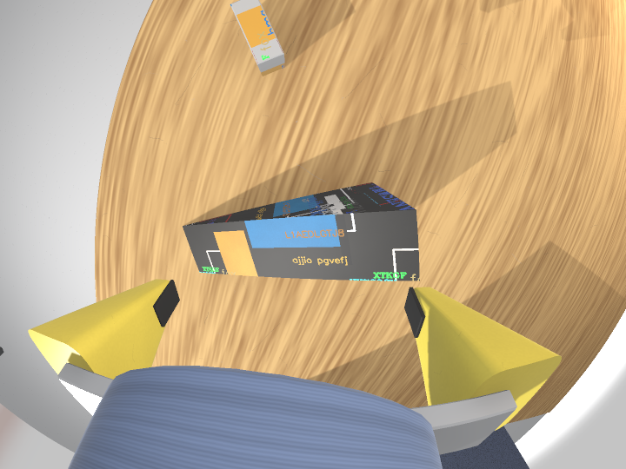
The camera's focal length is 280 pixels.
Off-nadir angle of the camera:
21 degrees
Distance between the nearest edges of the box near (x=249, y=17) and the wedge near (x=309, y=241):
109 mm
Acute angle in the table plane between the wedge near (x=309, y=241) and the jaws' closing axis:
12 degrees
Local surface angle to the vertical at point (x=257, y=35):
90 degrees
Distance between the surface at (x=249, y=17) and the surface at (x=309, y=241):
167 mm
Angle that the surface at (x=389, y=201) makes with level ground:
90 degrees
